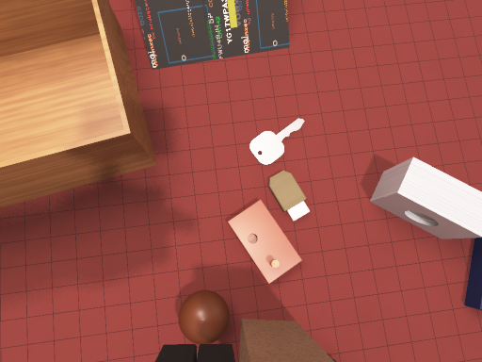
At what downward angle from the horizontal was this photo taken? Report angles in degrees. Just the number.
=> 79
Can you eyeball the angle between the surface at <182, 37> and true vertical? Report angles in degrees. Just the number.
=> 49
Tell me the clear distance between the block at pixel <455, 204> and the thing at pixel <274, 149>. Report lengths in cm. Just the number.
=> 9
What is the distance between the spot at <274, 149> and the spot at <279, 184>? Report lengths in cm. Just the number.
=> 3
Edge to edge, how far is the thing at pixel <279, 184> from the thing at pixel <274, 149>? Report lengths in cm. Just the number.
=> 1
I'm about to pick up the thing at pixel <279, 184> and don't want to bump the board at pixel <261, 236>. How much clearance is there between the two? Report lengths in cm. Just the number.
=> 1
